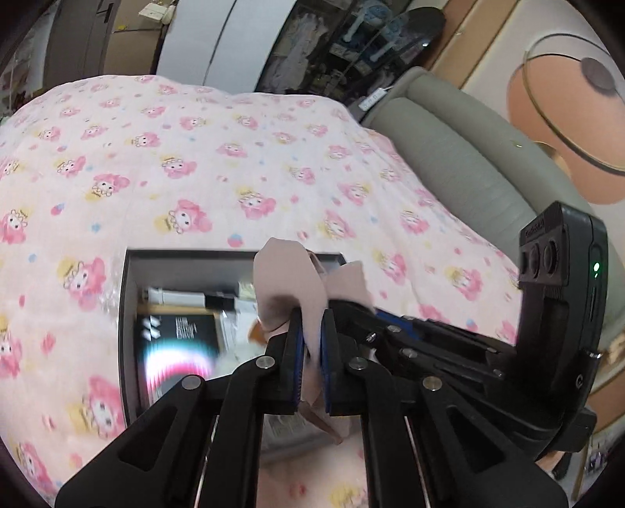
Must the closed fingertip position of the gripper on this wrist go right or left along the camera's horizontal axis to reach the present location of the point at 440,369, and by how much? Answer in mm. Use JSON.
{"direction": "right", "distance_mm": 52}

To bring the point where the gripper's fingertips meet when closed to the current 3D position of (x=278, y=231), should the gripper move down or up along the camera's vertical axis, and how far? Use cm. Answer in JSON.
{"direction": "up", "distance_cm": 8.3}

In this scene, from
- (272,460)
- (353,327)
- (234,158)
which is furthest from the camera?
(234,158)

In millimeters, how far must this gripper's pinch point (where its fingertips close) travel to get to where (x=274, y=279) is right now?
29

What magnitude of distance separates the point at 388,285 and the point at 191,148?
1.861 ft

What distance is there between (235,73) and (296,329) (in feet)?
5.990

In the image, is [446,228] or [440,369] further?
[446,228]

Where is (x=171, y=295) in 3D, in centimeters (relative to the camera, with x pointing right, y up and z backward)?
(-18.5, -5.3, -28.0)

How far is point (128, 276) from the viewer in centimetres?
20.9

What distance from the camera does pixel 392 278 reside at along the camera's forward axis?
1.659ft

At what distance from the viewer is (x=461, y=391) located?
0.201ft

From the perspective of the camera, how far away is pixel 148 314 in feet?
0.784

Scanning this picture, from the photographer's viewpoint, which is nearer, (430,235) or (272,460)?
(272,460)

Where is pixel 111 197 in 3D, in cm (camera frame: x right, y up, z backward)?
(-37.0, 10.8, -32.5)

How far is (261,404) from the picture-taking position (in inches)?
2.54

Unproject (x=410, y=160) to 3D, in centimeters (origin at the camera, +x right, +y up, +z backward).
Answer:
(44.5, 42.0, -93.7)

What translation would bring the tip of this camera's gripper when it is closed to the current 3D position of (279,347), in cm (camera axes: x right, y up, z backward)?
(-1.2, -0.2, 4.0)

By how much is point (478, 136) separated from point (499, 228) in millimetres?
417

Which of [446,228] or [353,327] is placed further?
[446,228]

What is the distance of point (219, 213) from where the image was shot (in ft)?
1.404

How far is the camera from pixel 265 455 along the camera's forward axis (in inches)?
7.64

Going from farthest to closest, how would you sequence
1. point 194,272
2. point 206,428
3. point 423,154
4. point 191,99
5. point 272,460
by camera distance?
point 423,154 → point 191,99 → point 194,272 → point 272,460 → point 206,428

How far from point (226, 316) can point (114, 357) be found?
16.8 cm

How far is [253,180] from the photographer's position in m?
0.530

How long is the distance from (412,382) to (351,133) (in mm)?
936

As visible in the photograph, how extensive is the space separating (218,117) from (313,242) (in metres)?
0.542

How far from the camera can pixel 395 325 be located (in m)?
0.120
